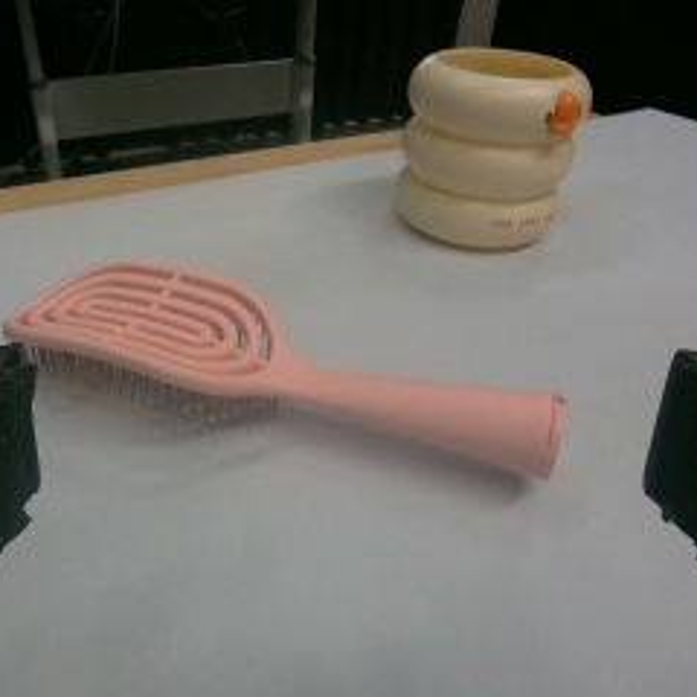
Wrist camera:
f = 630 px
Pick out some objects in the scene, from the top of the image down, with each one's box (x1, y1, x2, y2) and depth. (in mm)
gray metal chair: [17, 0, 317, 180], 1720 mm
cream ceramic cup: [407, 46, 592, 145], 330 mm
pink hair brush: [3, 261, 563, 479], 247 mm

